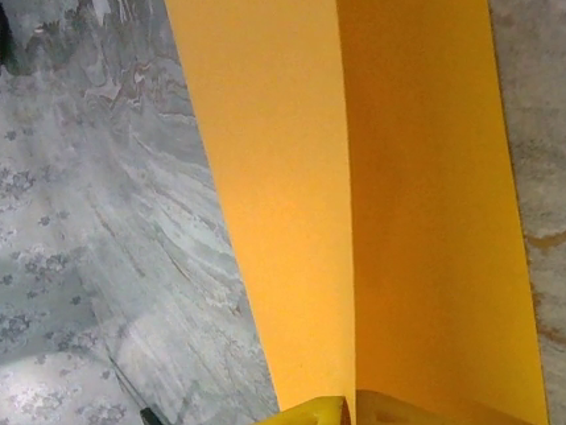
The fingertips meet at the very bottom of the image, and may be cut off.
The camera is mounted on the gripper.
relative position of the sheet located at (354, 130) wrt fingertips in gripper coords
right 0.1 centimetres; up 5.0 centimetres; forward 1.0 centimetres

